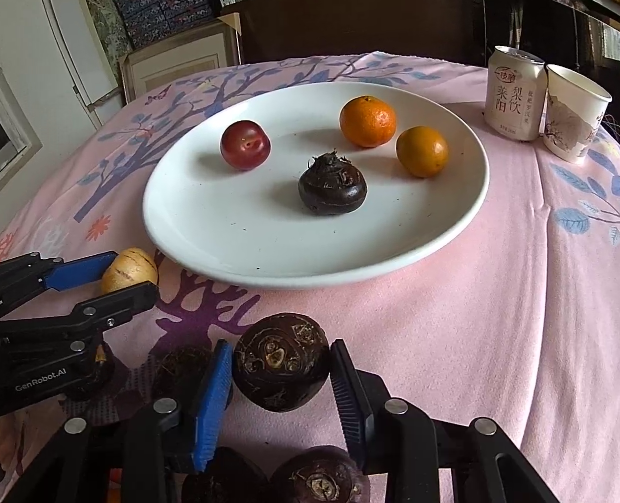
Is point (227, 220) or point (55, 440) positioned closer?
point (55, 440)

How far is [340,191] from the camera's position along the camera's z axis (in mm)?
182

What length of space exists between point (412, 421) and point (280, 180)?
7.79 inches

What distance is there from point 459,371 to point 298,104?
276 mm

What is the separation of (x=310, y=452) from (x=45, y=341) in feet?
0.425

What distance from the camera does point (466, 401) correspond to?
11.8 centimetres

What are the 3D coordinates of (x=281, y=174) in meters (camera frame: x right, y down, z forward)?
(-0.022, -0.061, 0.237)

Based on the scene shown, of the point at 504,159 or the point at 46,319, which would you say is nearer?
the point at 46,319

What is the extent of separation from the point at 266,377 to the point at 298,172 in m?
0.165

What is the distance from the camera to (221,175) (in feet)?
0.818

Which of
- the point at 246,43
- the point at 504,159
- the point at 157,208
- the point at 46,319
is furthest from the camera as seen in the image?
the point at 246,43

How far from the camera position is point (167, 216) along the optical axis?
7.92 inches

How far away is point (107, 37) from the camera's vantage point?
37.93 inches

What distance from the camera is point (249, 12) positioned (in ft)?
2.868

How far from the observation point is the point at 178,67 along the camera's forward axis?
102.6 cm

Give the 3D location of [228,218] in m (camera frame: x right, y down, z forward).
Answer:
(-0.057, -0.024, 0.211)

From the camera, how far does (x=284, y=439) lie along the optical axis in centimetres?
12.0
